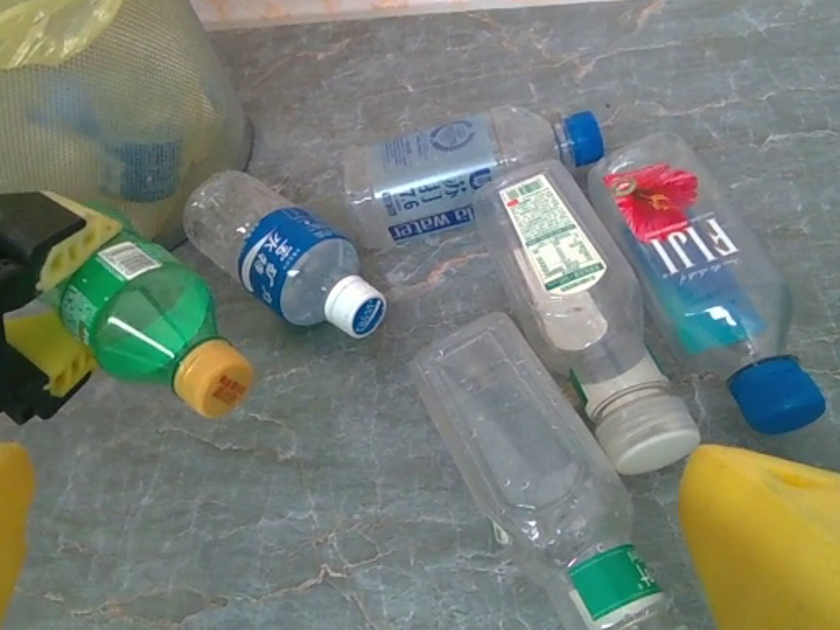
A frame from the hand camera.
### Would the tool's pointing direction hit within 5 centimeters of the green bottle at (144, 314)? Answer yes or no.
no

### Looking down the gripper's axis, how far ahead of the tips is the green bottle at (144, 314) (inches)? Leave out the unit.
6.5

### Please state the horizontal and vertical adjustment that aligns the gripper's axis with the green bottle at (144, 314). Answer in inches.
left 3.6; down 3.1

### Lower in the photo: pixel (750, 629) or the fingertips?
pixel (750, 629)

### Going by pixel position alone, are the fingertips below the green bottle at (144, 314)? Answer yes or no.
yes

